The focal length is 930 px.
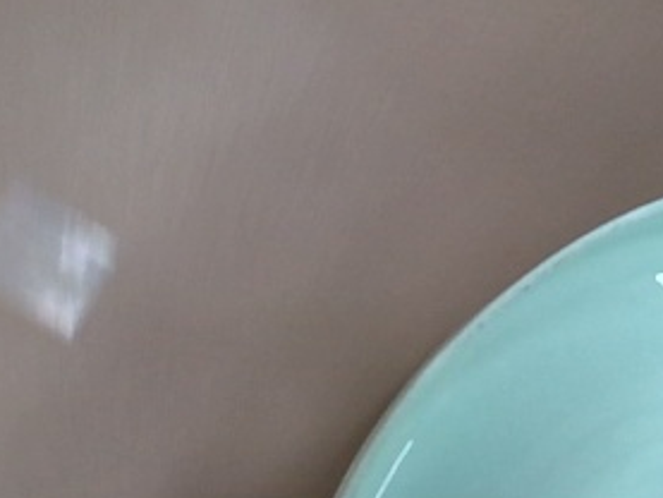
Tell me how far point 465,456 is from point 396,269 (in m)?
0.071

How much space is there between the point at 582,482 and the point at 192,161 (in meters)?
0.112

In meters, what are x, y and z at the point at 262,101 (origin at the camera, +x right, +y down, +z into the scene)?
(-0.016, -0.033, 0.217)

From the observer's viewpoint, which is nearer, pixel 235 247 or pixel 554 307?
pixel 554 307

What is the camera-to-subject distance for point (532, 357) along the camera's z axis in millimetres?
156

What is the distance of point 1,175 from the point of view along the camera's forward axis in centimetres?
21.1

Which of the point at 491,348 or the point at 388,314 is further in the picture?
the point at 388,314

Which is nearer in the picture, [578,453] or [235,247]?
[578,453]

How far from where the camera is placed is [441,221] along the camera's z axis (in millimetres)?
221

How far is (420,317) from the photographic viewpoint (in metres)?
0.220

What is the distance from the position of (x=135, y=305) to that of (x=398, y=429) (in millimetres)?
86

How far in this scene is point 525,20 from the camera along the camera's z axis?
22.3 centimetres

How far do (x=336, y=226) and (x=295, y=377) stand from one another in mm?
36

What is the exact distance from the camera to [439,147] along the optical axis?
0.221 metres

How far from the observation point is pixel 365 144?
0.719ft

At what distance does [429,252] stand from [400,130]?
2.9 centimetres

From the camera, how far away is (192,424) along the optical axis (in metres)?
0.214

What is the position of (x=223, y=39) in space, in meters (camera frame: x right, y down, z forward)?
(-0.024, -0.046, 0.217)

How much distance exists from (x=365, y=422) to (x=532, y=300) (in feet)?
0.255

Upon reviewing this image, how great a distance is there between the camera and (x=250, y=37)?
21.7 centimetres

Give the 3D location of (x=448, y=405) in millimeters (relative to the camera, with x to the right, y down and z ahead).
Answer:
(20, 26, 153)
